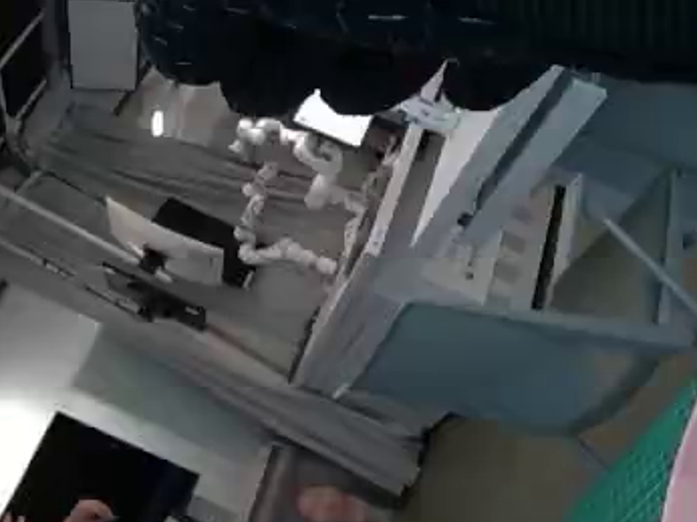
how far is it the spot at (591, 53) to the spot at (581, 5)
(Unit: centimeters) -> Estimated: 0.5 centimetres.
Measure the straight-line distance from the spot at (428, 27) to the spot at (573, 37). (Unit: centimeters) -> Approximately 1.3 centimetres.
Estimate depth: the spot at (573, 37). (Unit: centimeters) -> 7.0 centimetres or so.
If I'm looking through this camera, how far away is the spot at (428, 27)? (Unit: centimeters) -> The spot at (428, 27) sits about 7.5 centimetres away.
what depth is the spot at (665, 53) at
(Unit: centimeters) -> Depth: 6.8 centimetres.
